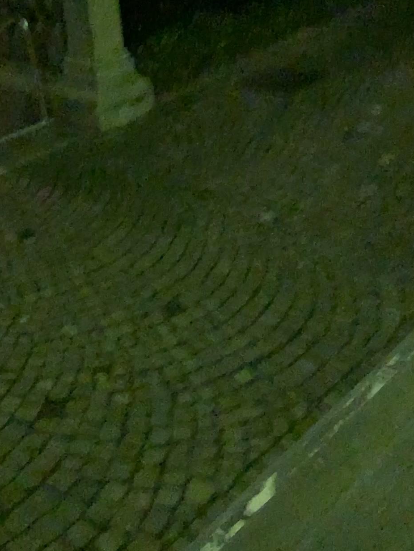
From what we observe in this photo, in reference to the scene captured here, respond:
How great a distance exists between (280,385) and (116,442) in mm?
729

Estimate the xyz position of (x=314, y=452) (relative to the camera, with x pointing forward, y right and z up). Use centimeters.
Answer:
(257, 38, -63)

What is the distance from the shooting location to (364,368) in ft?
9.96

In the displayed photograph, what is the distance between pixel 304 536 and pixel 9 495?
3.72 ft

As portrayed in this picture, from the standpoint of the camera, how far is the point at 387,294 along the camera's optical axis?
11.6 feet

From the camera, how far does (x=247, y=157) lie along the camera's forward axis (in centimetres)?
477

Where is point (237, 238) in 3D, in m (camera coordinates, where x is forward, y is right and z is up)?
(4.13, 0.17, 0.22)

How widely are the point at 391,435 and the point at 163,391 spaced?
3.25 feet

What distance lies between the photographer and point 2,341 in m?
3.46

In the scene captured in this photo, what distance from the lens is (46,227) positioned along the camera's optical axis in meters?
4.49

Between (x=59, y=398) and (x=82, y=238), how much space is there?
146 cm

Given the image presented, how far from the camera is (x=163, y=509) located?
2518 mm

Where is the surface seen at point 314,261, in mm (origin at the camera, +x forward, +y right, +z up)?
(3892, 581, 77)

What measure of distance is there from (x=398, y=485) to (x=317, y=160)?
9.15 ft

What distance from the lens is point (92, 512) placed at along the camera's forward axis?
8.33ft

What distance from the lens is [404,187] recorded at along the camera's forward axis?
4.30m

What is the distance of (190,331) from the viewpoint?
3377mm
